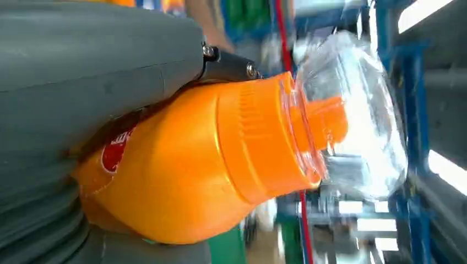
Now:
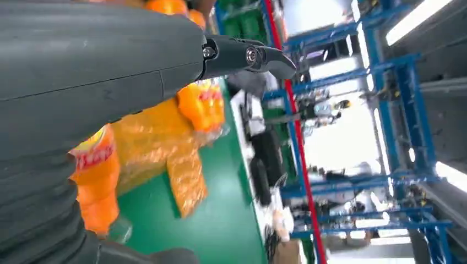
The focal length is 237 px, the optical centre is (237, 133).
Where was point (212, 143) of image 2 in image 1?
hidden
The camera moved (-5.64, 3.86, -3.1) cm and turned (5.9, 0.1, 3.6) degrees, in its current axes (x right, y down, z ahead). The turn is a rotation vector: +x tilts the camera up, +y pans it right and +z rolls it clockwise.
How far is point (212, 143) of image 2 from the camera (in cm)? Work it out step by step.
Same point in image 1: hidden, so can't triangulate
Estimated depth ≈ 63.5 cm
